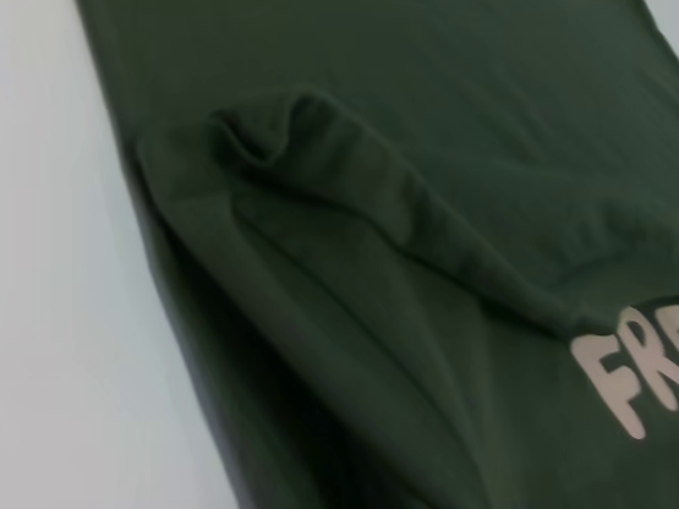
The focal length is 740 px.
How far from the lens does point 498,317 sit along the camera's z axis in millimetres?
305

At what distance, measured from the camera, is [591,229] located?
15.00 inches

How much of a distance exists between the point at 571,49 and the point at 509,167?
0.18m

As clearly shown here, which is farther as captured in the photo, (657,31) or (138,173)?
(657,31)

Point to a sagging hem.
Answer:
(420, 228)

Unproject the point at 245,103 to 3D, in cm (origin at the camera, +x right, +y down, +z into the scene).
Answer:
(-3.6, -5.8, 28.2)

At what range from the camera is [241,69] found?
0.979ft

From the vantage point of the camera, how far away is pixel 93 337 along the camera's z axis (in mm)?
198

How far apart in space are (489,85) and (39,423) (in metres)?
0.31

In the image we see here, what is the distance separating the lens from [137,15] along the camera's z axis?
0.919ft

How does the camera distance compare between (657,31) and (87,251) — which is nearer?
(87,251)

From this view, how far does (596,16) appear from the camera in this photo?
566 millimetres

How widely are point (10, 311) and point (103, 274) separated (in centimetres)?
2.8

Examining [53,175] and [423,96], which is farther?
[423,96]

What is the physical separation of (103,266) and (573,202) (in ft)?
0.83

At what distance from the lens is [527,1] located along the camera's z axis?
19.93 inches

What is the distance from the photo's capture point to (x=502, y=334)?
30.1cm

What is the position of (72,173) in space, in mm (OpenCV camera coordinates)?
(-80, -24, 222)
